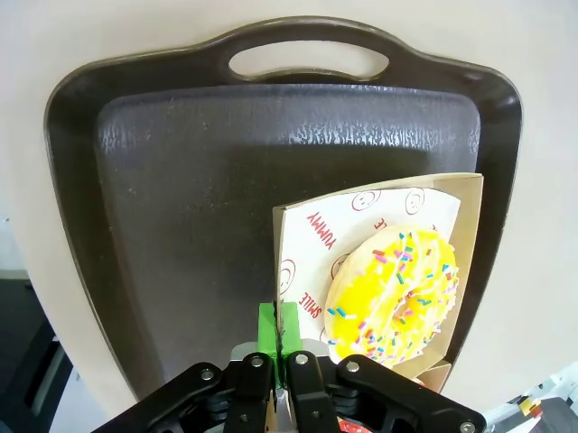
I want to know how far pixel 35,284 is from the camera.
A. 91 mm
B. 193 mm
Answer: B
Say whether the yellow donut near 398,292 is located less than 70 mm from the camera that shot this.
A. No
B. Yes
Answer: A
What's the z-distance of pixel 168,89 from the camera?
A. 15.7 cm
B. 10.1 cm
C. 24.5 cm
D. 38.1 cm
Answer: A
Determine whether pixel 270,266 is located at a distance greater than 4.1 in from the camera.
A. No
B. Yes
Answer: B
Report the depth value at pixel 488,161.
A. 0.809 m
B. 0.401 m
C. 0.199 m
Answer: C
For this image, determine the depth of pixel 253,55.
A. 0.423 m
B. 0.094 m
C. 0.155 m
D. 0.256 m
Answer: C
